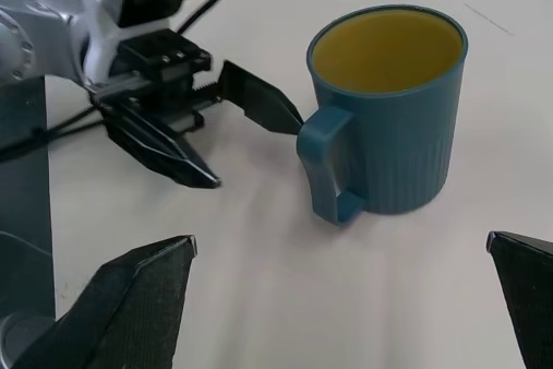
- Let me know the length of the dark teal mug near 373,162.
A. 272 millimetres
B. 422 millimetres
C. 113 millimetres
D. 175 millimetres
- C. 113 millimetres
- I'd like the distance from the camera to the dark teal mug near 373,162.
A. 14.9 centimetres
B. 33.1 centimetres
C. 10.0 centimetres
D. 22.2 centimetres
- D. 22.2 centimetres
